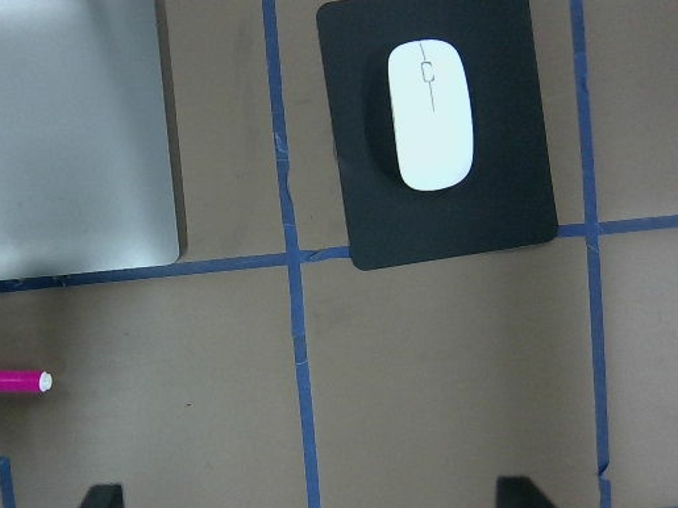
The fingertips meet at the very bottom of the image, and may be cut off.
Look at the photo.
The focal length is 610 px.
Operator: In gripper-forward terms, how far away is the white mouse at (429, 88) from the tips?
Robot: Estimated 12.4 in.
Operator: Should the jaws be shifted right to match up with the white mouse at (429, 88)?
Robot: Yes
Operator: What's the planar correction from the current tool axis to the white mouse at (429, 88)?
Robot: It's 4.4 in to the right and 6.3 in up in the gripper's frame.
